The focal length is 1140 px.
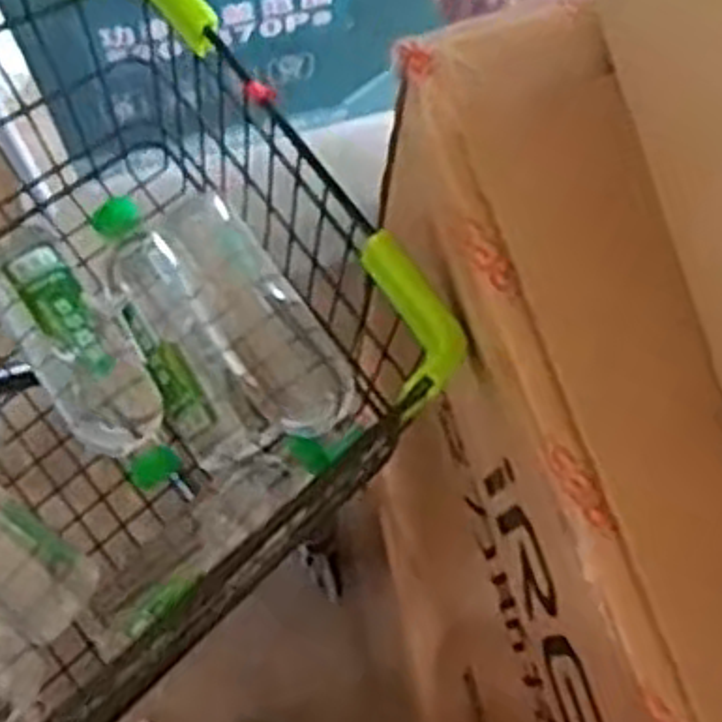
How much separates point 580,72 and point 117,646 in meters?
0.480

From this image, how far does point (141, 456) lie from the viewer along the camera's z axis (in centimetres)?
77.3

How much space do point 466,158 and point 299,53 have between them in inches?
24.50

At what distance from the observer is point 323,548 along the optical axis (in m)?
1.140

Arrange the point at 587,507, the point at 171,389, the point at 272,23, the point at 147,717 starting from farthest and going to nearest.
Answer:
the point at 147,717, the point at 272,23, the point at 171,389, the point at 587,507

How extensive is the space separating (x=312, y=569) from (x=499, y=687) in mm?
364

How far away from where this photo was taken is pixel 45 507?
81.5cm

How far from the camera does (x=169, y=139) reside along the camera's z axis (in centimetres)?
80.2

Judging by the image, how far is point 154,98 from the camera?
31.08 inches

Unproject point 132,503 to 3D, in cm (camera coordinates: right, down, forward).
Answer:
(-16.4, 10.2, 81.2)

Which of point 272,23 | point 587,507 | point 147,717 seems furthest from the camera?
point 147,717

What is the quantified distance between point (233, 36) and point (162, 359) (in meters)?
0.388

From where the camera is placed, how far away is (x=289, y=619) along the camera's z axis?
47.08 inches

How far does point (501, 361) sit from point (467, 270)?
4.4 centimetres

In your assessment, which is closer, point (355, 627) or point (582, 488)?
point (582, 488)

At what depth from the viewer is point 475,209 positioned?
52.2 cm

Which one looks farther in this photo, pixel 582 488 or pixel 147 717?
pixel 147 717

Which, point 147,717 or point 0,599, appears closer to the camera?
point 0,599

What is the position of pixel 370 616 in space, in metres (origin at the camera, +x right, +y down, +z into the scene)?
(0.010, 0.270, 1.200)

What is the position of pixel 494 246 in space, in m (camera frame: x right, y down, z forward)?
(0.059, -0.051, 0.515)

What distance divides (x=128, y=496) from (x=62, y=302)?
14.7cm

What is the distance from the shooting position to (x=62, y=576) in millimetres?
795

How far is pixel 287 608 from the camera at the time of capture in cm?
119.6
